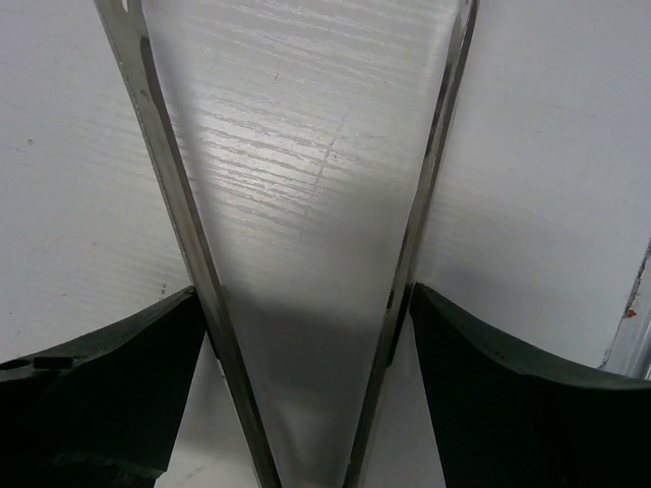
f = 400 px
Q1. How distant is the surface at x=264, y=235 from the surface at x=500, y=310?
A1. 9.4 cm.

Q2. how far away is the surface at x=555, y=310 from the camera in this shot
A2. 15.0 cm.

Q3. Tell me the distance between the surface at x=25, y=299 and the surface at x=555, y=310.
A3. 20.5 cm.

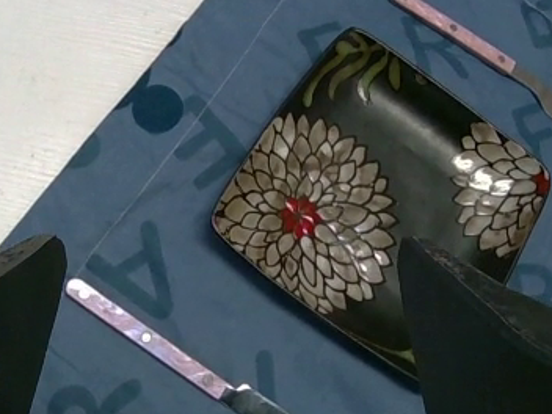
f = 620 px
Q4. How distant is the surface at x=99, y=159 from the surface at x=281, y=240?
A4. 12.9 cm.

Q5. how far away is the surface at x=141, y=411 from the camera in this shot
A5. 36.8 cm.

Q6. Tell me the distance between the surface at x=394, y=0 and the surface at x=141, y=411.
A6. 35.1 cm.

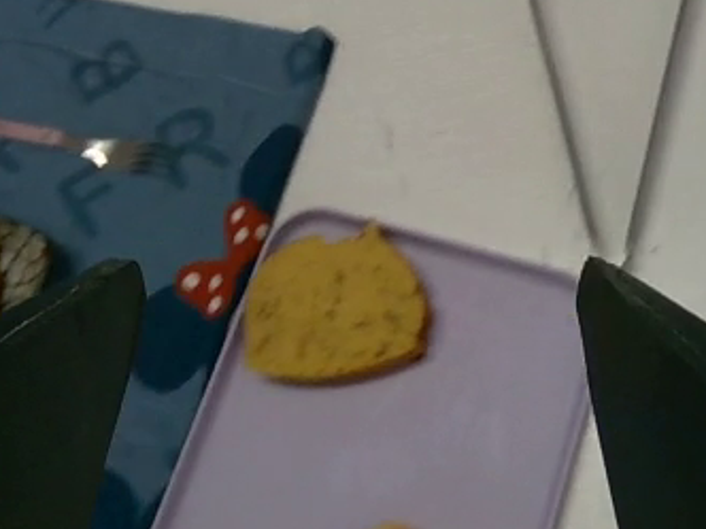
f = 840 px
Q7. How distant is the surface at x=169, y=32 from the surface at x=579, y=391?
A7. 39.6 cm.

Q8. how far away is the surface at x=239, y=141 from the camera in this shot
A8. 58.0 cm.

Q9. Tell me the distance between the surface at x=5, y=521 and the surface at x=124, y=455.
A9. 45.8 cm.

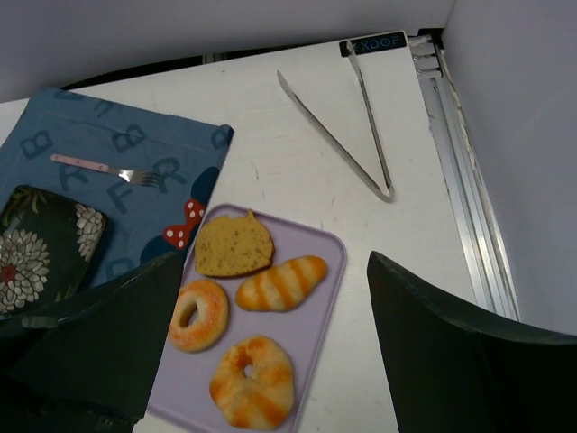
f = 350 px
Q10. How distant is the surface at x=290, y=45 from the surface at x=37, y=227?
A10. 52.1 cm.

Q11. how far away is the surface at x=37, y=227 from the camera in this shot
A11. 56.2 cm.

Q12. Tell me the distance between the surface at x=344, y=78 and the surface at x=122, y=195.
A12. 40.9 cm.

